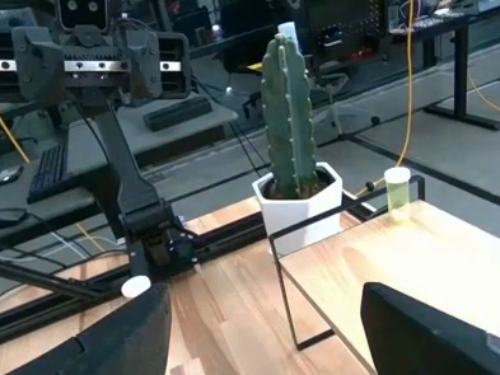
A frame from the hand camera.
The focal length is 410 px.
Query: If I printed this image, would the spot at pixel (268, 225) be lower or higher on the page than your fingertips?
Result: In the image, the spot at pixel (268, 225) appears higher than the fingertips.
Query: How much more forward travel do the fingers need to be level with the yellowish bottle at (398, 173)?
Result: Still 35.3 centimeters.
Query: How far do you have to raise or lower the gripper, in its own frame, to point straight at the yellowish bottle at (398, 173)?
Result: Go 4.7 centimeters down.
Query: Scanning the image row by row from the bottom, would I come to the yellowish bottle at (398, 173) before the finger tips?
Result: Nope.
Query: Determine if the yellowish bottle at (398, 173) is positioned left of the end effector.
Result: nope
